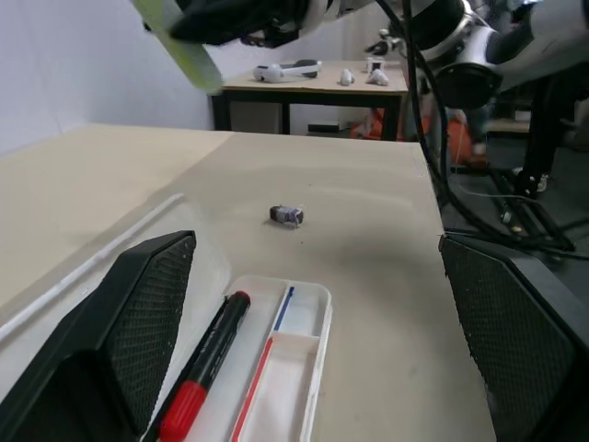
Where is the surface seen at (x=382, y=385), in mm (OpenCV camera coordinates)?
(59, 105, 233)

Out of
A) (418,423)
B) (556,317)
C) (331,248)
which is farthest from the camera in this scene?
(331,248)

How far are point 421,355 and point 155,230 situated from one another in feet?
0.678

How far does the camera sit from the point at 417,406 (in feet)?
0.723

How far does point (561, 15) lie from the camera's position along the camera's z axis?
0.904 ft

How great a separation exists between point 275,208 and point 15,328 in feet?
0.990

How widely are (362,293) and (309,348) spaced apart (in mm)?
82

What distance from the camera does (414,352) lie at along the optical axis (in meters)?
0.257

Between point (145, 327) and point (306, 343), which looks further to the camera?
point (306, 343)

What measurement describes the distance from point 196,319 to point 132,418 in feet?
0.687

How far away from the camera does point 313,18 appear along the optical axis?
264mm

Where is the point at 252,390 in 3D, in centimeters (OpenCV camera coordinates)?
(-2.5, 10.5, 22.5)

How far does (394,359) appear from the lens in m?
0.251

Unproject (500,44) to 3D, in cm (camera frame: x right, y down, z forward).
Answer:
(18.1, -15.6, 31.0)

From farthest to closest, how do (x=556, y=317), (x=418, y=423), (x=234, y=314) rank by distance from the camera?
(x=234, y=314)
(x=418, y=423)
(x=556, y=317)

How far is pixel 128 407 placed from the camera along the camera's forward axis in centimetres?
6.4

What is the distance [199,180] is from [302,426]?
423 millimetres

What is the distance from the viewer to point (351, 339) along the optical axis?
0.268 metres

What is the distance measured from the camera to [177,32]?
0.230 meters

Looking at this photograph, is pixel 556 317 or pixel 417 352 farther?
pixel 417 352

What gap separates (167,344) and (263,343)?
0.626 feet

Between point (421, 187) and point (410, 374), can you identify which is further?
point (421, 187)

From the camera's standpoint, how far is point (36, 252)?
0.371 metres
